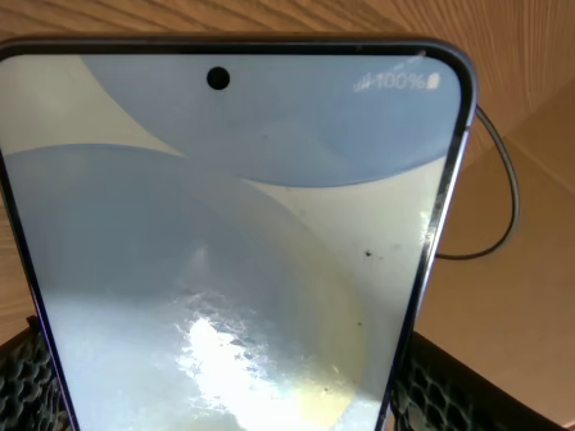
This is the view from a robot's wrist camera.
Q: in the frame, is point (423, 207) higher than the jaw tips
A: yes
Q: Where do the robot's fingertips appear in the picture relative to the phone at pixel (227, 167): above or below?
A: below
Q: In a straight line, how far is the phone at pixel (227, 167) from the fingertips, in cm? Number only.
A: 4.7
